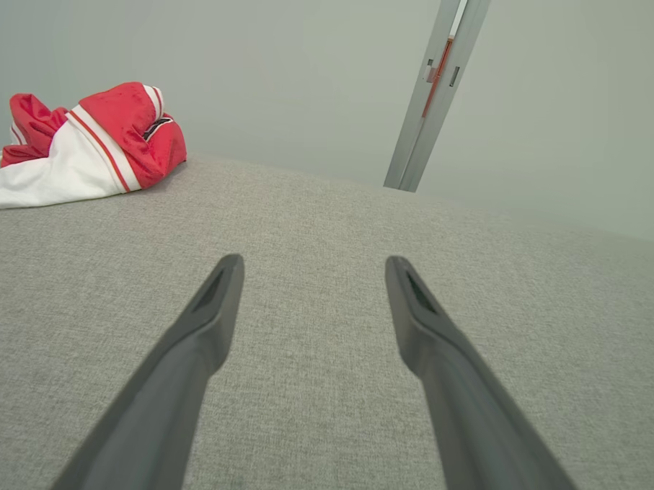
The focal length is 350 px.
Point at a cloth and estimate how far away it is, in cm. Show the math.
Pixel: (116, 150)
Opposite edges: (3, 153), (181, 133)
Size in pixels = sqrt((181 - 3)^2 + (153 - 133)^2) = 179 px
Actual size ≈ 17.2 cm
Depth = focal length * actual size / size in pixels = 350 * 17.2 / 179 = 33.6 cm
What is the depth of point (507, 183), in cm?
75.0
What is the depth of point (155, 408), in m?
0.062
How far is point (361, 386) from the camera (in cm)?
20.3
